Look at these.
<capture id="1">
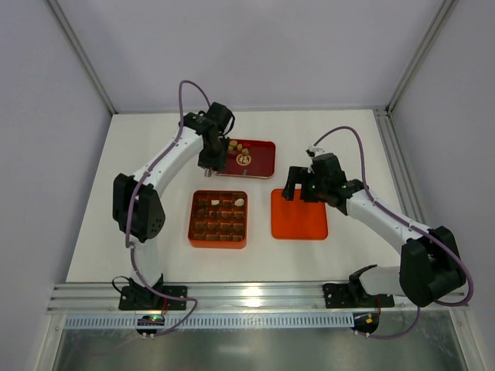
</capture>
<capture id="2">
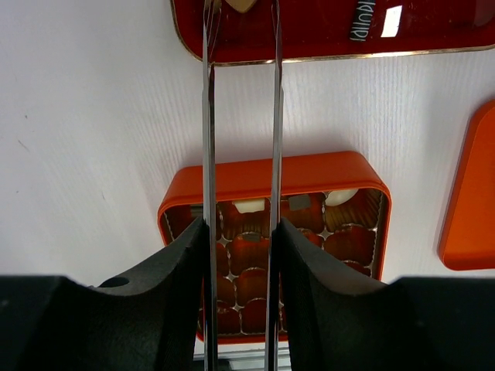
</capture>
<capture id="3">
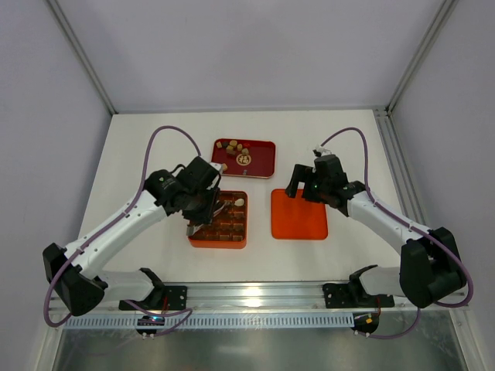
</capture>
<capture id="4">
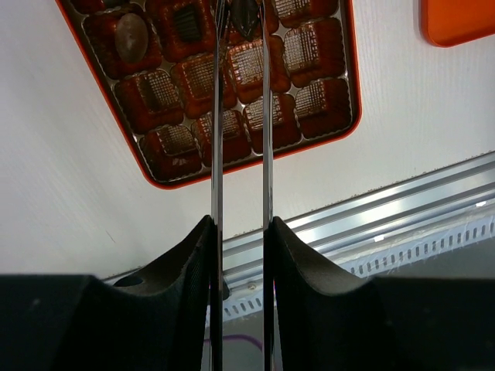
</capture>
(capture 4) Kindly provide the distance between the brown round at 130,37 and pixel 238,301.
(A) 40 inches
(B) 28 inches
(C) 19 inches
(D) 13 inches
D
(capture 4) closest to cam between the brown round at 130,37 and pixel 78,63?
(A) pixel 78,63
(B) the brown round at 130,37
B
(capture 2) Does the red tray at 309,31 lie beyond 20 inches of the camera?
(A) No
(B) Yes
A
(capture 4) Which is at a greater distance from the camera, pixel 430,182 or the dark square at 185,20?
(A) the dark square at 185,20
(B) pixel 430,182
B
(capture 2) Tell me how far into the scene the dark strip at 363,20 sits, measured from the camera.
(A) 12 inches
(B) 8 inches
B
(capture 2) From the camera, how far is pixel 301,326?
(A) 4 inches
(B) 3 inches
B
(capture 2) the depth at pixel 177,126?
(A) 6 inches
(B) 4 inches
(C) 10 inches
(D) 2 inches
C
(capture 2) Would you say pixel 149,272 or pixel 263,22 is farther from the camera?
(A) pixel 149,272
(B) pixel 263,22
B
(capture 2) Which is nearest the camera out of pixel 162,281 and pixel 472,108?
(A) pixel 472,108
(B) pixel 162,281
B
